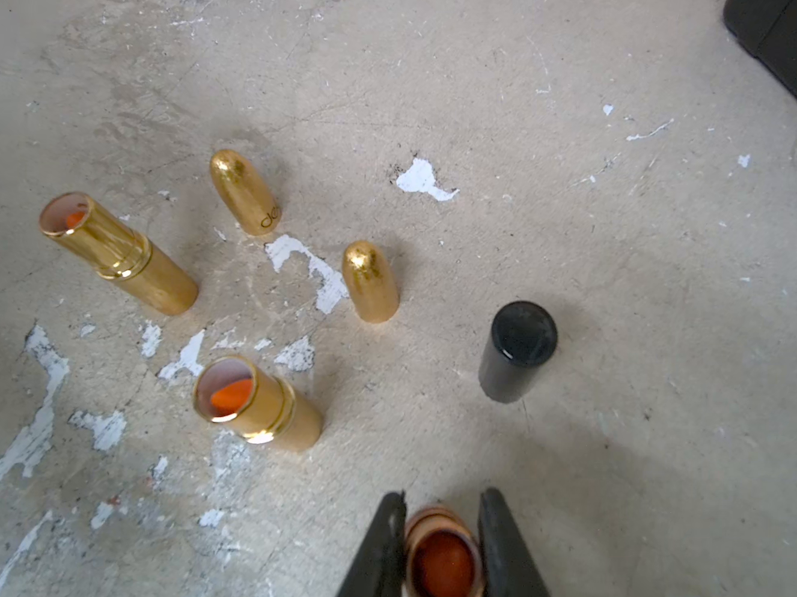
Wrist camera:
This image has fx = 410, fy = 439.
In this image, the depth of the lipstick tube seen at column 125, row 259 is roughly 14cm.
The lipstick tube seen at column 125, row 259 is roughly 2cm across.
